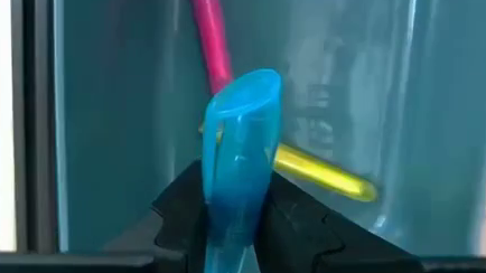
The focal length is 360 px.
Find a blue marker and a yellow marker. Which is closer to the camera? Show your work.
Blue marker: at (241, 132), depth: about 6.7 cm
Yellow marker: at (296, 163), depth: about 17.0 cm
Comparison: 6.7 < 17.0
Closer to the camera: blue marker
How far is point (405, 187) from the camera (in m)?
0.172
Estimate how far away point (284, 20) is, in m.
0.171
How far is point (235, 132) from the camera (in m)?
0.067
